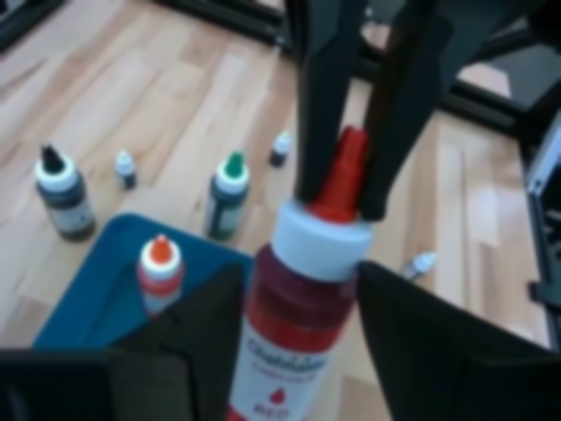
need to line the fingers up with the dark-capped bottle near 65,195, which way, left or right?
left
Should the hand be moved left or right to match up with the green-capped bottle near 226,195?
left
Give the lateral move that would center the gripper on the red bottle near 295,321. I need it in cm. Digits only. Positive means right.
-0.3
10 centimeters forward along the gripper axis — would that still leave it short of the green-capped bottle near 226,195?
yes
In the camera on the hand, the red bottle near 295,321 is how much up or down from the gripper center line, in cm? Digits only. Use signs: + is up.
-0.7
